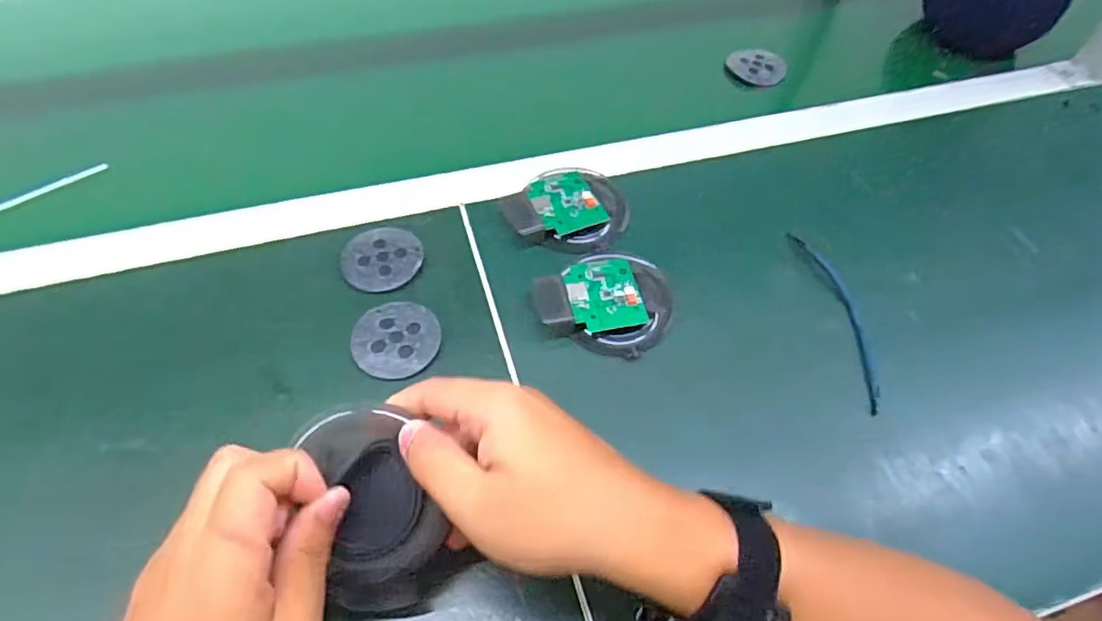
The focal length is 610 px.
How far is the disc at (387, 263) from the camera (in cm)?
47.9
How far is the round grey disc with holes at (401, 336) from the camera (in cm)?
43.8
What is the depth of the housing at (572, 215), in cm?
50.4
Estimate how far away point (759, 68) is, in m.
0.627
